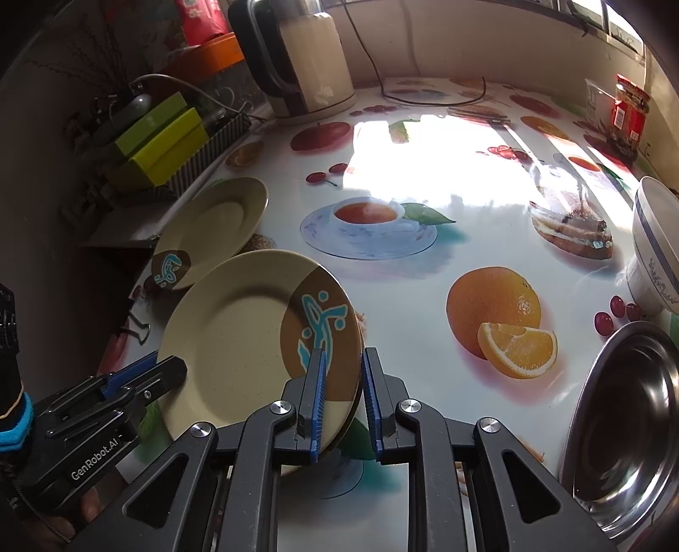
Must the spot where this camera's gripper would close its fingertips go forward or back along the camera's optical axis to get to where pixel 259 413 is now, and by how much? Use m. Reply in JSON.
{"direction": "back", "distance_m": 0.057}

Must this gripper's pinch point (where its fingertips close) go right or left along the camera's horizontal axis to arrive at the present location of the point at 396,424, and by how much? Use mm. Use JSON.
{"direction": "right", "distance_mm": 17}

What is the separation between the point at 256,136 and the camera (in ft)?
1.21

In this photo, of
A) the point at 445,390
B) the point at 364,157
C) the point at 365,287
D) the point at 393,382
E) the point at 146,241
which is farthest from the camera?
the point at 146,241

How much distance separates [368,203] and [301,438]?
18.8 centimetres

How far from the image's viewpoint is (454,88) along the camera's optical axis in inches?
13.14

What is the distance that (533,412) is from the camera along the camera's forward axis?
102mm

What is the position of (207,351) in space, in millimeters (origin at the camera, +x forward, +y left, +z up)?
(159, 90, -43)

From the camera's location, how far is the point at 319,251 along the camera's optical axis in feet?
0.65

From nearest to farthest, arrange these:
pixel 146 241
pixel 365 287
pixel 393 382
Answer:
1. pixel 393 382
2. pixel 365 287
3. pixel 146 241

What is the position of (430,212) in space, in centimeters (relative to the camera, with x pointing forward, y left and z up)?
(19.0, -7.1, 5.9)

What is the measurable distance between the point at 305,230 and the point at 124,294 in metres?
0.27

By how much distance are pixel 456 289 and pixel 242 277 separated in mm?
141

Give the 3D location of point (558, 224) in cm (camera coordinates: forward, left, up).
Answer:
(15.3, -18.0, 5.2)

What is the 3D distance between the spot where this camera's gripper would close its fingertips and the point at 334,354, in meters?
0.005

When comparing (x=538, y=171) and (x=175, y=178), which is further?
(x=175, y=178)

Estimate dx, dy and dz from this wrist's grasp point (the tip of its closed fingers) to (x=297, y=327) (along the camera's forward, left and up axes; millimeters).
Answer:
(18, 25, 14)

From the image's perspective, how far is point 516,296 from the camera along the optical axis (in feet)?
0.45

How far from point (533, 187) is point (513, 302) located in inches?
5.14

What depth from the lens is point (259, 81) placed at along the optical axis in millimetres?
239

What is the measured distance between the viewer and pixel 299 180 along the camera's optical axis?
25.6 cm

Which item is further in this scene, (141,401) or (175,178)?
(175,178)

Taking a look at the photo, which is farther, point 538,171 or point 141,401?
point 538,171

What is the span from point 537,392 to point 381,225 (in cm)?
16.0

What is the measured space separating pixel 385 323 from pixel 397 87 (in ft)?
1.49

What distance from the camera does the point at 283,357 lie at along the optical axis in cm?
14.2

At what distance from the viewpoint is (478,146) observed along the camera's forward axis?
0.733ft
